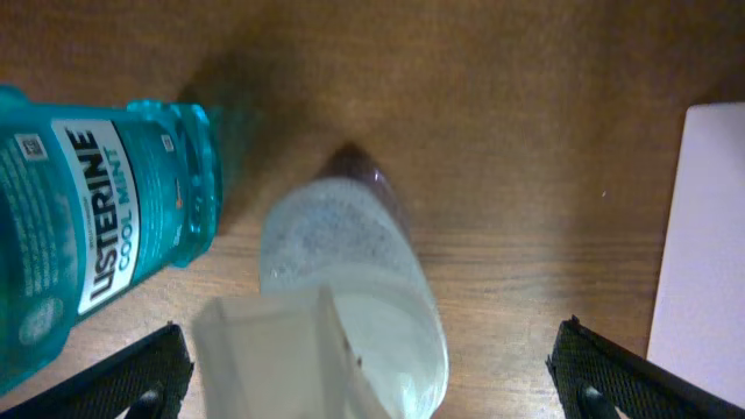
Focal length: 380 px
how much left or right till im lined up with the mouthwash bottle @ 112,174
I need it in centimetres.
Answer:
8.1 to the left
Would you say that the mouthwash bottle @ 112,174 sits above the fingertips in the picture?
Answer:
yes
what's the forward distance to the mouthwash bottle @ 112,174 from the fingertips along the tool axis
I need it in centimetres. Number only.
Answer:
3.9
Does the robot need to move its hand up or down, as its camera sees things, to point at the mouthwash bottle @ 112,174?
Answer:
up
